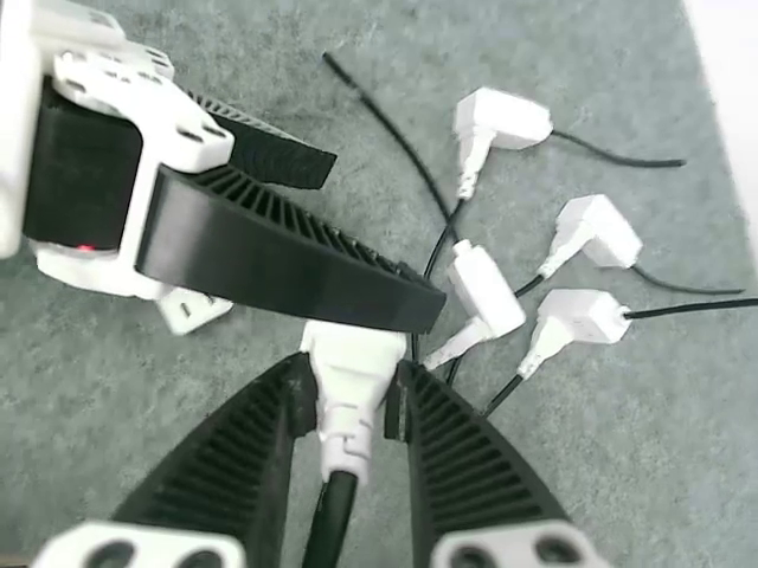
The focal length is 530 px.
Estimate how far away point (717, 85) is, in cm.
39.8
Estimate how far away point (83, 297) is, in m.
0.25
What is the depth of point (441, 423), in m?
0.11
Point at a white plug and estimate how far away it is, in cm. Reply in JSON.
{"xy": [590, 225], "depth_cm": 32.7}
